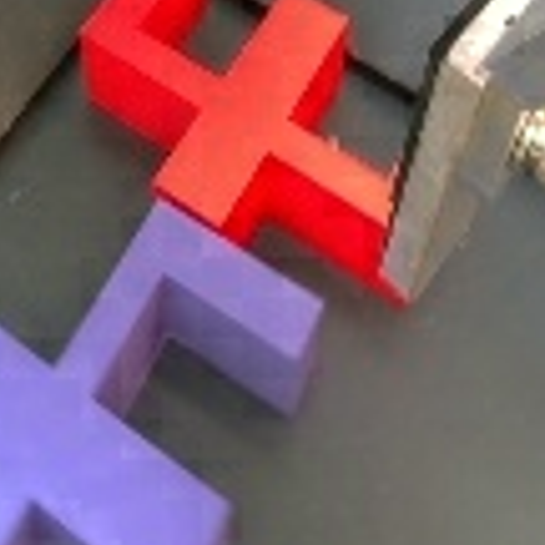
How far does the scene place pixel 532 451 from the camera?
28.7 cm

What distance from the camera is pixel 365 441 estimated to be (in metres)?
0.285

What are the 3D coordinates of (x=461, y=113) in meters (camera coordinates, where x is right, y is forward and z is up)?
(0.029, 0.123, 0.018)

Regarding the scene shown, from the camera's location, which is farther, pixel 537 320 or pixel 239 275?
pixel 537 320

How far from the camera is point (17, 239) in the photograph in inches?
12.31

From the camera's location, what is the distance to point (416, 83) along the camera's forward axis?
13.76 inches

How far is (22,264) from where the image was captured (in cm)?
30.7

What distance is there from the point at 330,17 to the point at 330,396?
0.400 feet

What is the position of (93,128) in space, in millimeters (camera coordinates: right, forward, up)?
(-79, 341, 48)

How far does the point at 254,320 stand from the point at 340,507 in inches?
2.19

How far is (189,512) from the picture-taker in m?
0.237

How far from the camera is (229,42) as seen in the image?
367 mm

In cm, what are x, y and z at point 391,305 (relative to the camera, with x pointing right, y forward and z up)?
(4.4, 31.0, -0.9)

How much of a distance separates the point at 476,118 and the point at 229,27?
0.264m

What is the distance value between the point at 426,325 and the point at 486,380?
26mm

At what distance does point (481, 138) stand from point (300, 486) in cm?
16.8

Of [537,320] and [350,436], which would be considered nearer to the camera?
[350,436]

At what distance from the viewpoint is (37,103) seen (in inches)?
13.59

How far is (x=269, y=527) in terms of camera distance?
10.57 inches

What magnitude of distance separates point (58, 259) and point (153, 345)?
53mm

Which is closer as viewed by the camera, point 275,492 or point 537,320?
point 275,492
